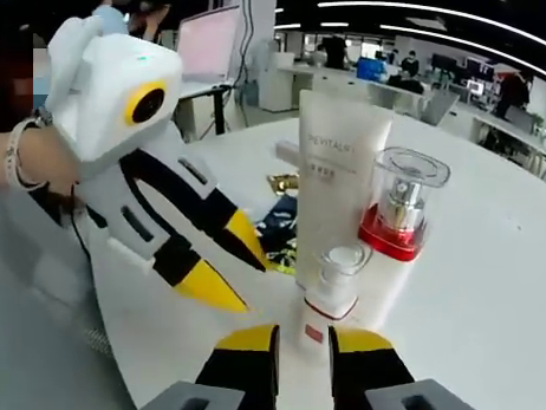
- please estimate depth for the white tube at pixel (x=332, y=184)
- 14.7 cm.
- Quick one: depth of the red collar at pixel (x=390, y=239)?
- 12.1 cm.
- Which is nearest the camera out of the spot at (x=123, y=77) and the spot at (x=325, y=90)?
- The spot at (x=123, y=77).
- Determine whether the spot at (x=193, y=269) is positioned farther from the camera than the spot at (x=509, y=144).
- No.
